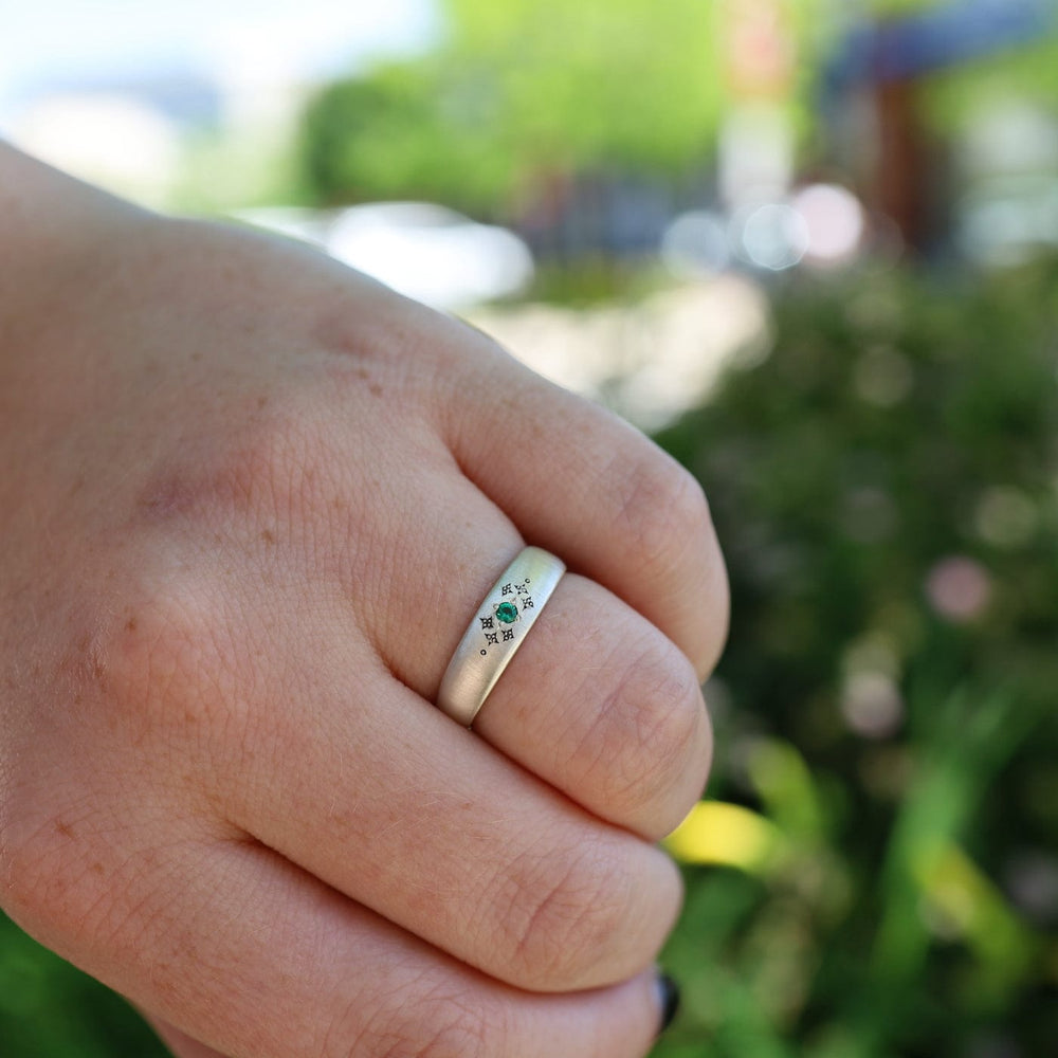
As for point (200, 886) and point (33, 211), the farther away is point (33, 211).
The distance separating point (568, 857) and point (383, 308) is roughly 7 cm.
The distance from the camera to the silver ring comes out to 18 cm.
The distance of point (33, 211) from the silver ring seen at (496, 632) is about 8 cm.
